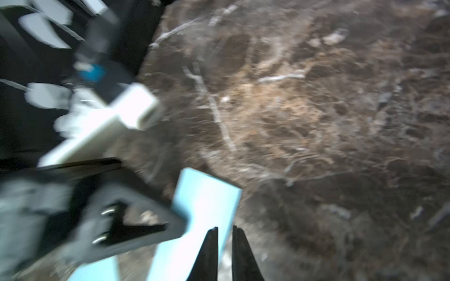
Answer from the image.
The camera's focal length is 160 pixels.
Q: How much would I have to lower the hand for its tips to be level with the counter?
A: around 1.6 inches
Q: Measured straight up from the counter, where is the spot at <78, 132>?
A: around 3.8 inches
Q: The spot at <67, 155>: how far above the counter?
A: around 3.8 inches
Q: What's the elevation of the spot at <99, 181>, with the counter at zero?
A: around 3.0 inches
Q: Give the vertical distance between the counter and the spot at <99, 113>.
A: around 3.6 inches
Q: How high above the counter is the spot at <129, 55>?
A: around 1.1 inches
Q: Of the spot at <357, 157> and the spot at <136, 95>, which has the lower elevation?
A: the spot at <357, 157>
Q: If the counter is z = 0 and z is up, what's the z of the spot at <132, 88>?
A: around 3.2 inches
